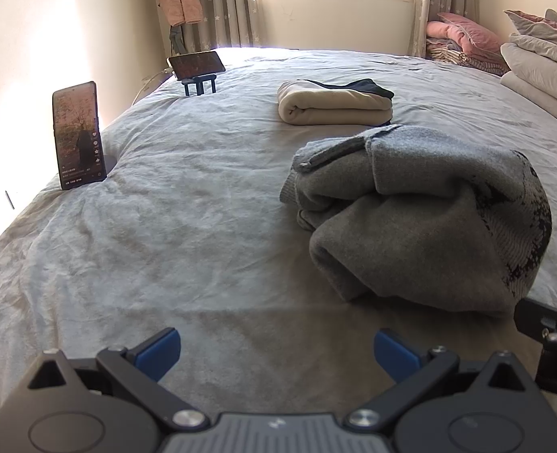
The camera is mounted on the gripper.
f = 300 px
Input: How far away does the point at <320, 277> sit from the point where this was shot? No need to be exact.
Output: I'd say 0.23 meters.
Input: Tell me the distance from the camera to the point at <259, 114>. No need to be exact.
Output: The point at <259, 114> sits about 0.53 meters away.
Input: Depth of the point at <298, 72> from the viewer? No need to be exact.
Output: 0.86 meters, roughly.
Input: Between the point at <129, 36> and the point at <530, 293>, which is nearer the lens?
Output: Pretty sure it's the point at <530, 293>.
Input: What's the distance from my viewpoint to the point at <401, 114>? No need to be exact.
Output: It's roughly 0.52 meters from the lens.
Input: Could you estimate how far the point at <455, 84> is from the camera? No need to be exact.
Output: It's about 0.85 meters away.
